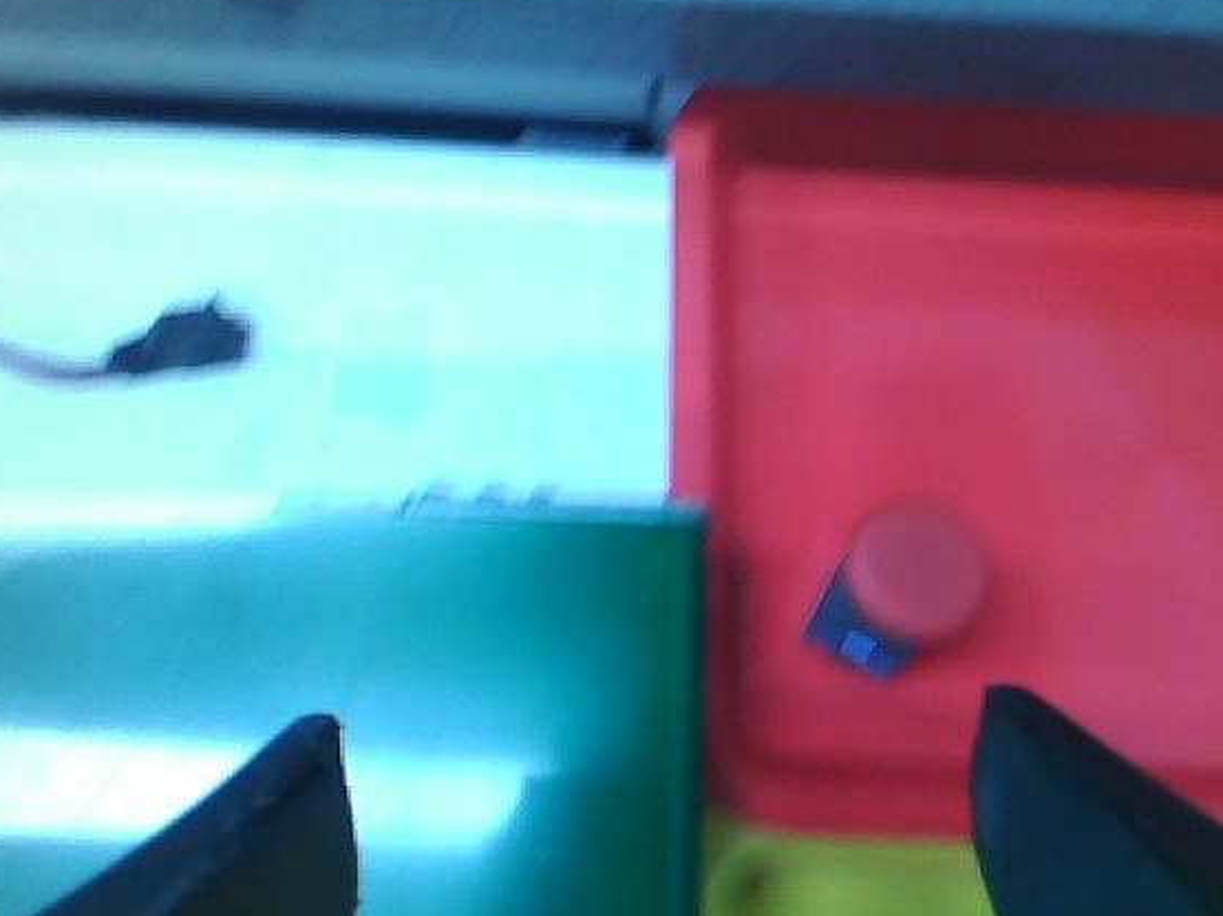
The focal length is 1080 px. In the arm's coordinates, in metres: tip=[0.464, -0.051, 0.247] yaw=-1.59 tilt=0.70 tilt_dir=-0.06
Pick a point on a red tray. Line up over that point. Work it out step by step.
Red tray: pixel (1078, 327)
Where the gripper would land: (659, 834)
Offset right in the picture ≈ 0.154 m
Offset up in the picture ≈ 0.171 m
Picture right, in the arm's axes = (cos(yaw), sin(yaw)) = (cos(-1.59), sin(-1.59)) = (-0.019, -1.000)
Picture up, in the arm's axes = (-sin(yaw), cos(yaw)) = (1.000, -0.019)
Move = offset right · picture right + offset up · picture up = 0.154 · (-0.019, -1.000) + 0.171 · (1.000, -0.019) = (0.168, -0.157) m
Target = tip + move = (0.464, -0.051) + (0.168, -0.157) = (0.632, -0.208) m
Length of the move = √(0.168² + (-0.157)²) = 0.230 m
Lined up to begin with (within 0.02 m)? 0.230 ≥ 0.02, so no
